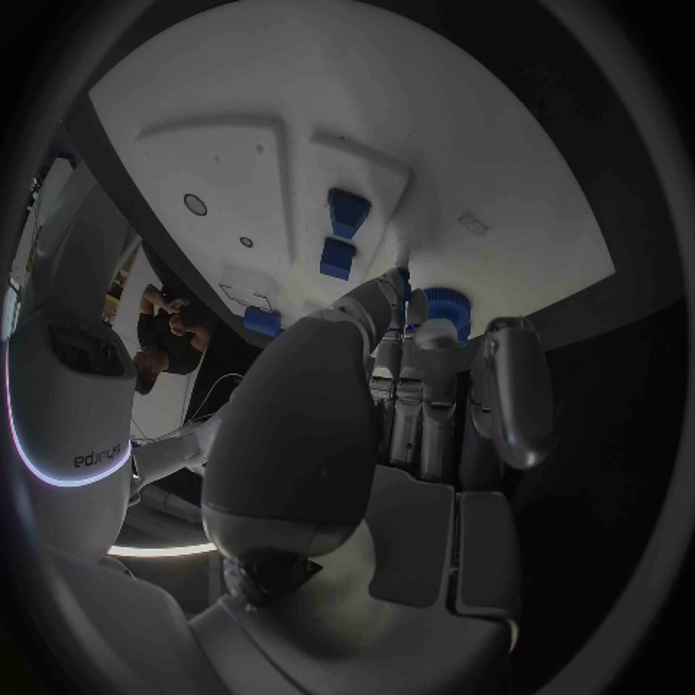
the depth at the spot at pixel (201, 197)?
Estimated at 10.5 cm.
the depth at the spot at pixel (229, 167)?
Estimated at 8.5 cm.
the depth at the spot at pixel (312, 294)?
Estimated at 23.1 cm.
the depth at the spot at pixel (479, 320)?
Estimated at 18.9 cm.
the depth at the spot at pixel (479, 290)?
Estimated at 14.8 cm.
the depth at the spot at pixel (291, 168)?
Estimated at 9.5 cm.
